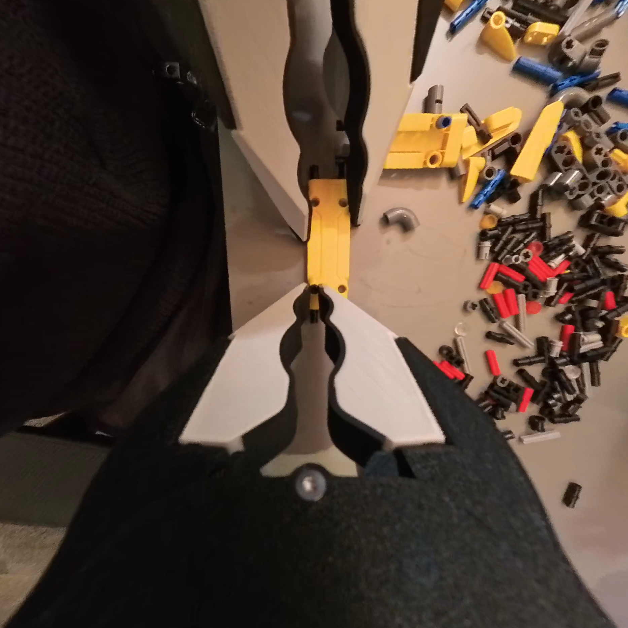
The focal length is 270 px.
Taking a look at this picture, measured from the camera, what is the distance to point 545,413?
6.71 inches

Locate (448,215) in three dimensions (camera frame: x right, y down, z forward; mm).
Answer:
(80, -58, 158)

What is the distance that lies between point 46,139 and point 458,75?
0.20 metres

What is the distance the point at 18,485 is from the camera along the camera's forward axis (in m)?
0.26

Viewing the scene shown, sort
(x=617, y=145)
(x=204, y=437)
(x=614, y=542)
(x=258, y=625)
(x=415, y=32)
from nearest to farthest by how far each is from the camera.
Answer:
1. (x=258, y=625)
2. (x=204, y=437)
3. (x=415, y=32)
4. (x=617, y=145)
5. (x=614, y=542)

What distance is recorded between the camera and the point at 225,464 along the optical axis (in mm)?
61

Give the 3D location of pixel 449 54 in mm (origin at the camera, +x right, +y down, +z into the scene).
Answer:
(74, -141, 146)

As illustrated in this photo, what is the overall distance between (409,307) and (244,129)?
125 mm

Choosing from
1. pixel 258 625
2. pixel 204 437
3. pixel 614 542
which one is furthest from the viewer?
pixel 614 542

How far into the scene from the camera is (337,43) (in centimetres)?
11.6

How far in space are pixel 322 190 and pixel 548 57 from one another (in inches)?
5.58

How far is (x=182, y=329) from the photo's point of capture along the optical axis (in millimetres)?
247

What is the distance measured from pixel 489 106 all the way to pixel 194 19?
0.15 meters

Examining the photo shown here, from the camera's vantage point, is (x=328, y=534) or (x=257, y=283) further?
(x=257, y=283)

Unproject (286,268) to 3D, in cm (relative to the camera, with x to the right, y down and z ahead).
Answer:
(-1.6, -2.8, 16.4)

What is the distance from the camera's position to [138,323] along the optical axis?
0.728 feet

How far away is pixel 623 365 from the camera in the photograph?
0.17 metres

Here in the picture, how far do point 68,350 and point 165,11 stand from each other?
0.18m

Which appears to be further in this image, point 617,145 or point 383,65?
point 617,145

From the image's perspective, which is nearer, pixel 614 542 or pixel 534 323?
pixel 534 323

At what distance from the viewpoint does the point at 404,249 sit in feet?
0.53

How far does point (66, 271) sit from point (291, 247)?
121 mm

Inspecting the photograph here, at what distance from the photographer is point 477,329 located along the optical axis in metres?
0.17
